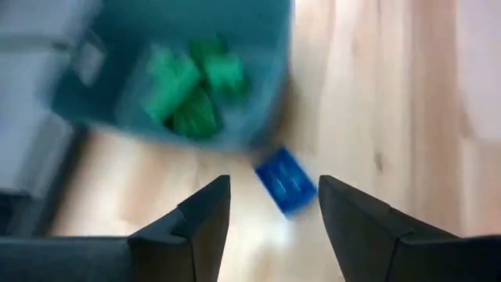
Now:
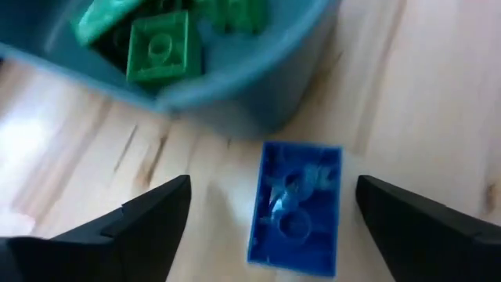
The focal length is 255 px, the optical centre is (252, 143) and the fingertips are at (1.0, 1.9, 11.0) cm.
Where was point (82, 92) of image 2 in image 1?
[144, 146]
